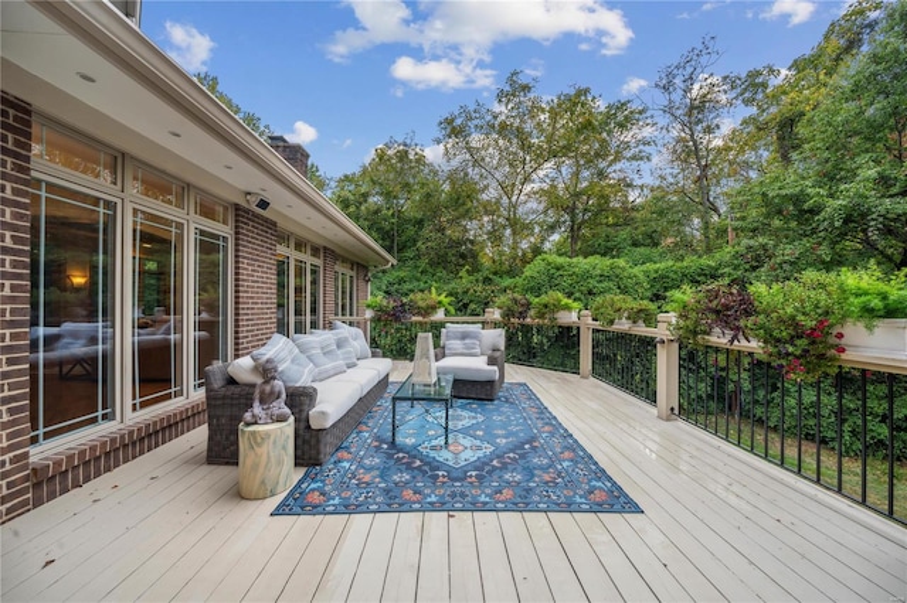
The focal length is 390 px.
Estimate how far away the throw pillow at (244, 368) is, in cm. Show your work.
Opposite edges: (227, 370), (260, 370)
Physical size ≈ 25.3 cm
Size in the image = 260 - 227 = 33 px
Distance from the camera = focal length × physical size / size in the image = 390 × 25.3 / 33 = 299.0 cm
